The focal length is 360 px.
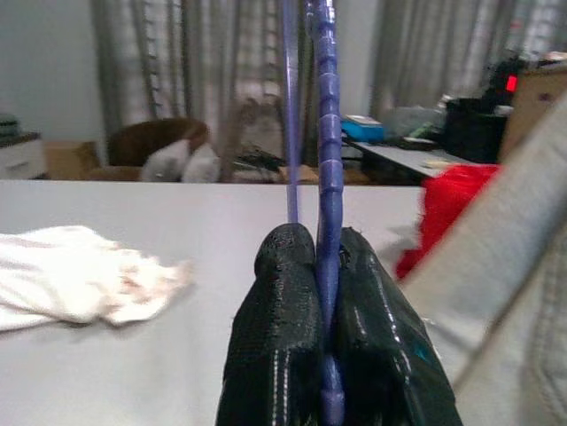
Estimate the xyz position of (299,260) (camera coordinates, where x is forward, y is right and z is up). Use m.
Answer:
(0.074, 0.003, -0.009)

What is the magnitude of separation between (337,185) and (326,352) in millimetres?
36

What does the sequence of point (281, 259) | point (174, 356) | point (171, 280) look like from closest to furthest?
point (281, 259), point (174, 356), point (171, 280)

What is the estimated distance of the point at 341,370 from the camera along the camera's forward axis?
0.202 feet

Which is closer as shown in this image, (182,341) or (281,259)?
(281,259)

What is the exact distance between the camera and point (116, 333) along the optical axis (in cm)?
33.2

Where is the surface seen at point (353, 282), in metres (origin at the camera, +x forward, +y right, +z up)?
(0.069, 0.013, -0.013)

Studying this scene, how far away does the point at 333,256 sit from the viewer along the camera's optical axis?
0.07 m

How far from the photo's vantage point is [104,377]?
11.12 inches

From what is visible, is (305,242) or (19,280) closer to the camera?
(305,242)

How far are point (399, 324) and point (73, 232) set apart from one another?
55.3 cm

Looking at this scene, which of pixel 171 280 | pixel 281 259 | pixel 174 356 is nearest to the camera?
pixel 281 259

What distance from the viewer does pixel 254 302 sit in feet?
0.22

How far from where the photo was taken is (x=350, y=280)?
6.9 centimetres

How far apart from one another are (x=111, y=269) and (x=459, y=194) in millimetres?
388

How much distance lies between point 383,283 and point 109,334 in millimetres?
331

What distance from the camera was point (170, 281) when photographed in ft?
1.33

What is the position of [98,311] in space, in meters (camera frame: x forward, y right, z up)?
(0.340, -0.176, -0.092)

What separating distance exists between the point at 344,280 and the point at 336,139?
0.105 ft

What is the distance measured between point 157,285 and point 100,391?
0.448 ft

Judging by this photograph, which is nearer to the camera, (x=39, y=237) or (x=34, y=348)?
(x=34, y=348)

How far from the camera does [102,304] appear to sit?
0.34 m

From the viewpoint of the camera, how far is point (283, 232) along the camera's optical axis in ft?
0.27
